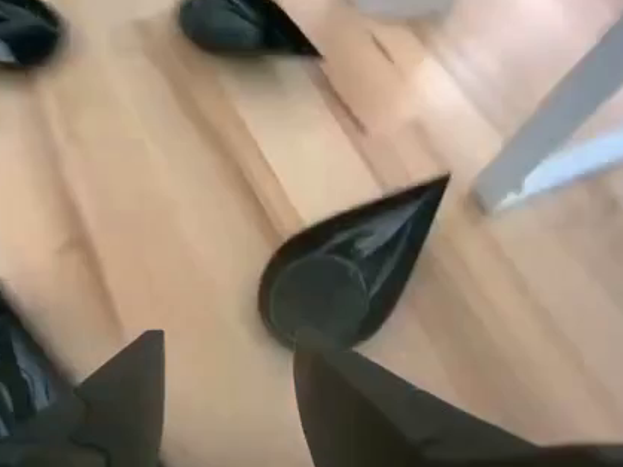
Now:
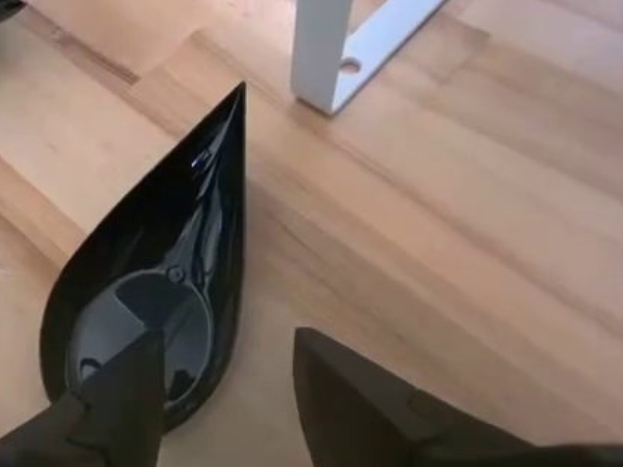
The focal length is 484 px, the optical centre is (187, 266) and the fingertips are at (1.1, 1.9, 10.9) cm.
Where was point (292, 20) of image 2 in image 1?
[497, 148]
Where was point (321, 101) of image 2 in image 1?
[487, 203]
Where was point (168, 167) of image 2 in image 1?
[373, 208]
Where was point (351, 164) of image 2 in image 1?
[488, 249]
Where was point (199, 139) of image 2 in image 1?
[400, 199]
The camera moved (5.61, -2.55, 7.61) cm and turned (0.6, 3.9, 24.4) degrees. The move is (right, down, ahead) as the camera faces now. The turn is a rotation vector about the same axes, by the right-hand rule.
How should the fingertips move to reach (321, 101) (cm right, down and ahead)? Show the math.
In image 1: (487, 203)
Lens distortion: small
With the camera's turn undone = (487, 203) rotated by (-0.6, -3.9, -24.4) degrees = (394, 103)
Parallax in x = 394 - 321 = 73 px
Pixels from centre = 394 - 187 = 207 px
Depth = (focal length × move right - pixels from centre × move ahead) / parallax = (484 × 5.61 - 207 × 7.61) / 73 = (2715.24 - 1575.27) / 73 = 1139.97 / 73 = 15.6 cm
Right of the camera = (x - centre x) × depth / focal length = (321 - 187) × 15.6 / 484 = 4.3 cm
Down from the camera = (y - centre y) × depth / focal length = (101 - 266) × 15.6 / 484 = -5.3 cm
Offset = (right, down, depth) - fingertips = (4.3, -5.3, 15.6) - (1.1, 1.9, 10.9) = (3.2, -7.2, 4.7) cm
Would the fingertips close on that exact spot? no
